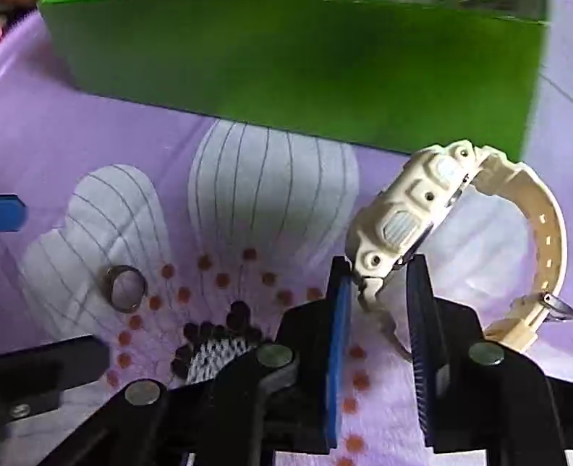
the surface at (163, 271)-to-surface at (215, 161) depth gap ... 0.028 m
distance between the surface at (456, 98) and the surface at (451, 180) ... 0.053 m
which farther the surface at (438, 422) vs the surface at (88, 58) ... the surface at (88, 58)
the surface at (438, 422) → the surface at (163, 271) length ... 0.137 m
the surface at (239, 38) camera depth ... 0.167 m
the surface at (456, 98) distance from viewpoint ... 0.143 m
